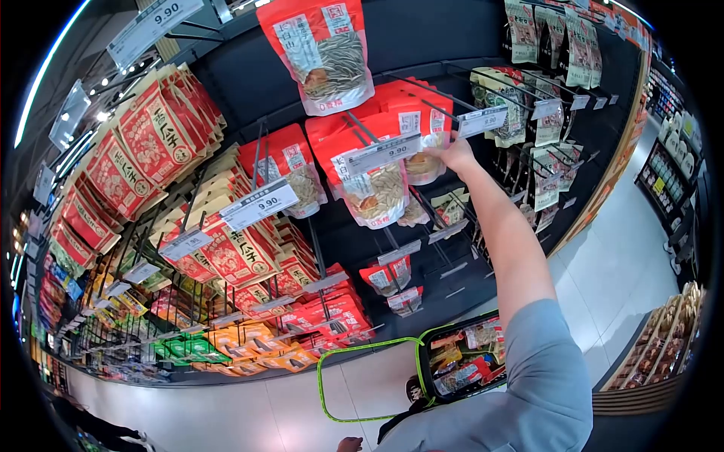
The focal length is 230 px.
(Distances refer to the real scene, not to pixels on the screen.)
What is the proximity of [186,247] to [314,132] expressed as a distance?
0.34 meters

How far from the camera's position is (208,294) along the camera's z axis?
826mm

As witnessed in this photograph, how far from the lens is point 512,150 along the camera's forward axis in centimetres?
75.7

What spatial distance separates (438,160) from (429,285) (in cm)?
96.3

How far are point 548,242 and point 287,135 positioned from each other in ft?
4.21

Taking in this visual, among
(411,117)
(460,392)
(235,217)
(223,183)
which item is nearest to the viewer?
(235,217)

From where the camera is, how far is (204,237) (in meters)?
0.29

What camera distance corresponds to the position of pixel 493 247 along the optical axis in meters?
0.33

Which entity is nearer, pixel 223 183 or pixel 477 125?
pixel 477 125

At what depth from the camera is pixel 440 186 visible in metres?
0.94

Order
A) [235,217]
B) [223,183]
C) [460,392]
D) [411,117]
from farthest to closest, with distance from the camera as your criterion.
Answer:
1. [460,392]
2. [411,117]
3. [223,183]
4. [235,217]

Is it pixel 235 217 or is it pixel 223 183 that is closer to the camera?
pixel 235 217

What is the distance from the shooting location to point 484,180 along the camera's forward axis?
0.37 metres

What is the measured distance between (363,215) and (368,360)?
1.01m

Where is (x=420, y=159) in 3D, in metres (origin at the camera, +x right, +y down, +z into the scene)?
(0.147, -0.164, 0.512)

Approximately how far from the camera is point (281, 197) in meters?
0.28

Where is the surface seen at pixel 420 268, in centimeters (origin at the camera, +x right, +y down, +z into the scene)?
(37.1, 22.9, 133.6)

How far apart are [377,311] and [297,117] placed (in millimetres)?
1079

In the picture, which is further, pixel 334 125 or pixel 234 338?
pixel 234 338

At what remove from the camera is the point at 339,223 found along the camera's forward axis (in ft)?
3.53

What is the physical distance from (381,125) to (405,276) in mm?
700

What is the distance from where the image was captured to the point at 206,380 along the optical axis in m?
1.12

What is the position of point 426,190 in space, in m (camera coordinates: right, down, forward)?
(0.294, -0.168, 0.958)
